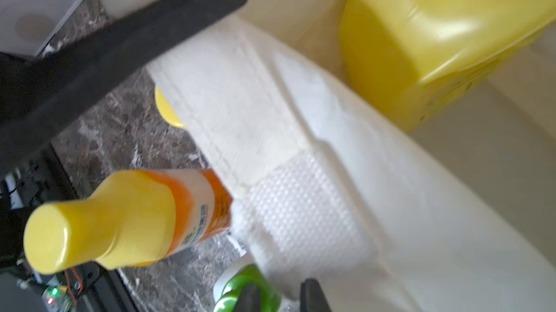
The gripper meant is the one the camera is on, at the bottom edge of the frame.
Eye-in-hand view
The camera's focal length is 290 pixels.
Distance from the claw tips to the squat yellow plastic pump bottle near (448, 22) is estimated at 11.0 centimeters.
